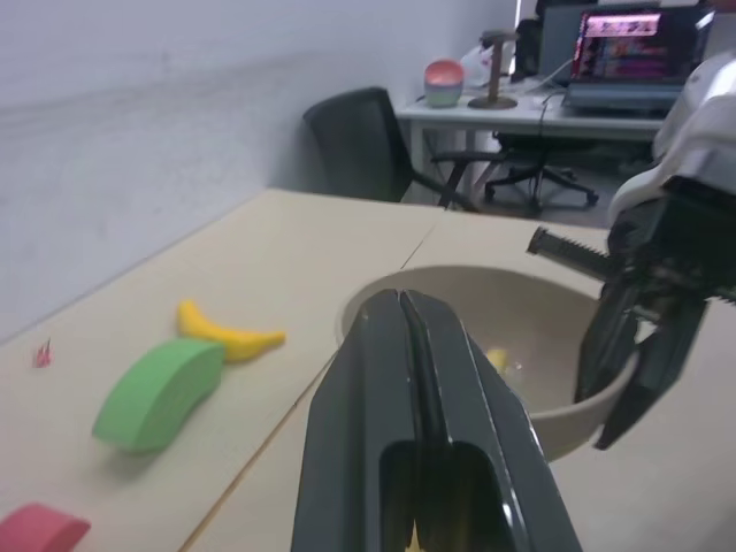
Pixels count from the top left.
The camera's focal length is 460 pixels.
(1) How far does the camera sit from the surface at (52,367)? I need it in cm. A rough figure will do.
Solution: 47 cm
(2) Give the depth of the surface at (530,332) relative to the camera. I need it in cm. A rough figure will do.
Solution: 26 cm
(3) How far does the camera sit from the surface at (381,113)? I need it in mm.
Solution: 1130 mm
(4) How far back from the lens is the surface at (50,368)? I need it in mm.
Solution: 472 mm
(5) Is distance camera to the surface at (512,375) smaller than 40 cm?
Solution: yes
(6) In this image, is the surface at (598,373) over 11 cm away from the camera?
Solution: yes
